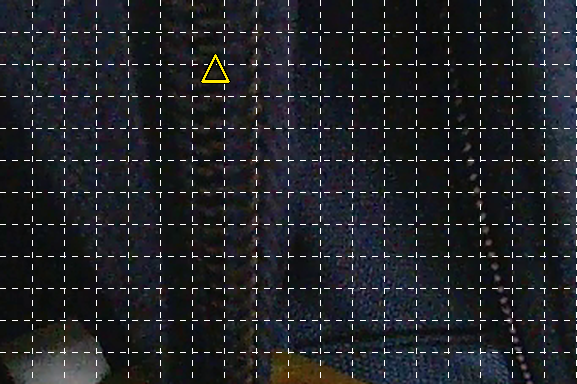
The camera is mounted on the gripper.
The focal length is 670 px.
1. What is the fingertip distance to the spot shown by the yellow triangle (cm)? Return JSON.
{"estimate_cm": 5.6}
